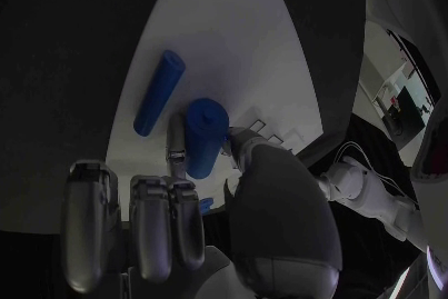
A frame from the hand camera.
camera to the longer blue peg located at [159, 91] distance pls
78 millimetres
